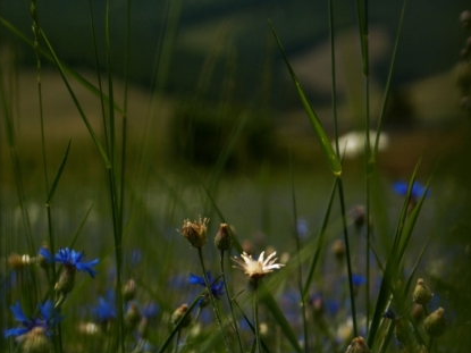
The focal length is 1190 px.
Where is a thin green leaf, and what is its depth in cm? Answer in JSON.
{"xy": [311, 115], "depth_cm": 53.8}
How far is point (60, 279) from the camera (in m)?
0.585
